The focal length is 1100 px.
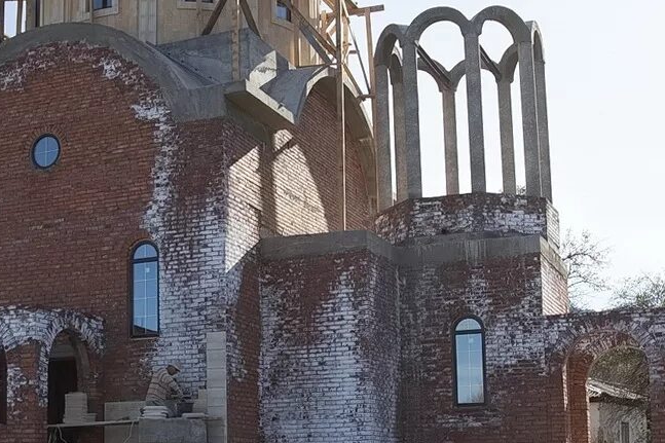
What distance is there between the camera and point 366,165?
24924 mm

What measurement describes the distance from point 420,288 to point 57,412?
666 cm

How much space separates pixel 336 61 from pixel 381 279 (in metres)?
5.30

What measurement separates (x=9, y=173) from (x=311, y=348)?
6.21 metres

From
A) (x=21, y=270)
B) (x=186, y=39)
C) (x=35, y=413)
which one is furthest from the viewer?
(x=186, y=39)

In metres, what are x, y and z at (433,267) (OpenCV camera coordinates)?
(1.71, 0.81, 19.38)

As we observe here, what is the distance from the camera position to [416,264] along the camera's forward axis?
19.5 m

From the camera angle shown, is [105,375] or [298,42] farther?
[298,42]

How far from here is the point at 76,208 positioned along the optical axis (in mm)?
18650

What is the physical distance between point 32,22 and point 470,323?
1152cm

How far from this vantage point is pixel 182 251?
17.8m

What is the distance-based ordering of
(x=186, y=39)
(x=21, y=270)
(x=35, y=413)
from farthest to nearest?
1. (x=186, y=39)
2. (x=21, y=270)
3. (x=35, y=413)

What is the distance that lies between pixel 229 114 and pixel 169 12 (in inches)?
217

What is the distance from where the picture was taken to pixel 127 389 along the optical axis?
17686 millimetres

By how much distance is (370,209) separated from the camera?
25.4 metres

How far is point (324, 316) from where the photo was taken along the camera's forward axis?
18134 mm

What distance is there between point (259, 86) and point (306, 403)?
6.45 metres

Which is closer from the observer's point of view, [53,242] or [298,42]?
[53,242]

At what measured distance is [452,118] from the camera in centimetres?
2187

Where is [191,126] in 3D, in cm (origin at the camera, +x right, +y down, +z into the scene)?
(-232, -155, 1825)

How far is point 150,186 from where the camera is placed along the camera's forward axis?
1826cm

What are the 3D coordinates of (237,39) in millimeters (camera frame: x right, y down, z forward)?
(-1643, -3092, 19258)
